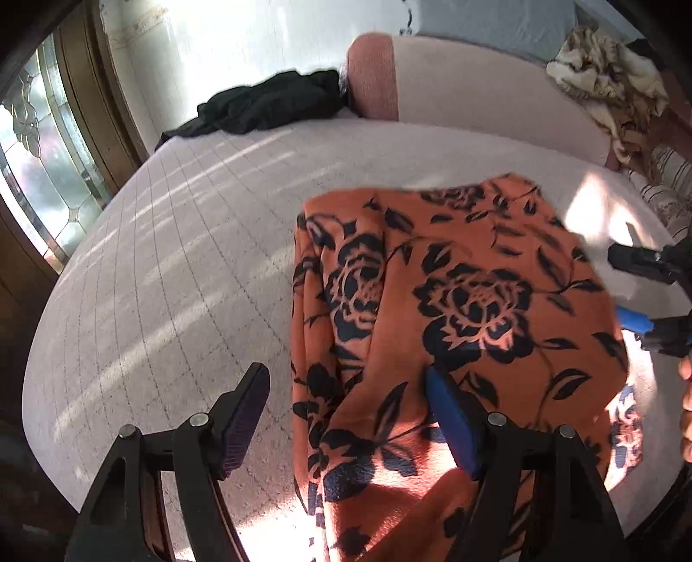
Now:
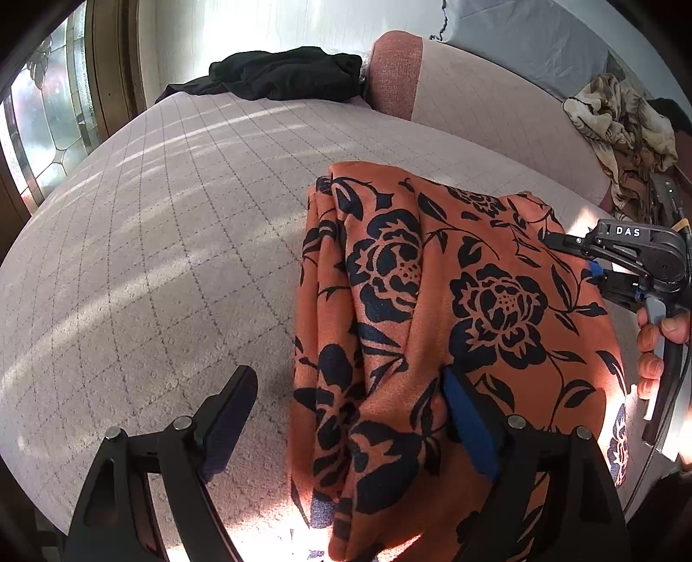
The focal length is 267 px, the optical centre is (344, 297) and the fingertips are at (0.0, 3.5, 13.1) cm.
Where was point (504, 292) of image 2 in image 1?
[479, 286]
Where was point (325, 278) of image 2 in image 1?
[308, 309]
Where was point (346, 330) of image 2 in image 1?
[326, 350]
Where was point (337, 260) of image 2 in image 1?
[319, 291]
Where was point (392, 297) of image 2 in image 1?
[356, 318]
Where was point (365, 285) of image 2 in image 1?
[337, 310]
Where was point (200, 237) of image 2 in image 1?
[212, 281]
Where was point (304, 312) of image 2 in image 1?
[296, 339]
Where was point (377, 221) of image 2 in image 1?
[345, 249]
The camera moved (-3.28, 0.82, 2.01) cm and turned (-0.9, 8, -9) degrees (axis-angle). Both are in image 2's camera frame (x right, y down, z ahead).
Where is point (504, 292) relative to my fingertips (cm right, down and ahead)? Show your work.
Same point in image 1: (479, 286)
Lens distortion: too large to triangulate
Depth by eye ≈ 12.6 cm
Right of the camera ≈ 8.7 cm
Down from the camera ≈ -0.3 cm
From the fingertips = (right, down, depth) − fingertips = (8.7, -0.3, 12.6) − (0.0, 3.5, 13.1) = (8.7, -3.8, -0.5) cm
If I closed now, would that point be between the fingertips? no
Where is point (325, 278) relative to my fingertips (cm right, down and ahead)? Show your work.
Same point in image 1: (308, 309)
Lens distortion: small
Corrected for the turn = (308, 309) rotated by (0.9, -8, 9) degrees = (268, 296)
Disparity in x = 268 − 325 = -57 px
Pixels from centre = 268 − 344 = -76 px
Depth = (focal length × move right − pixels from centre × move ahead) / disparity = (267 × (-3.28) − (-76) × 2.01) / (-57) = (-875.76 − (-152.76)) / (-57) = -723 / (-57) = 12.7 cm
Right of the camera = (x − centre x) × depth / focal length = (325 − 344) × 12.7 / 267 = -0.9 cm
Down from the camera = (y − centre y) × depth / focal length = (278 − 297) × 12.7 / 267 = -0.9 cm
From the fingertips = (right, down, depth) − fingertips = (-0.9, -0.9, 12.7) − (0.0, 3.5, 13.1) = (-0.9, -4.4, -0.4) cm
If I closed now, would that point be between the fingertips? no
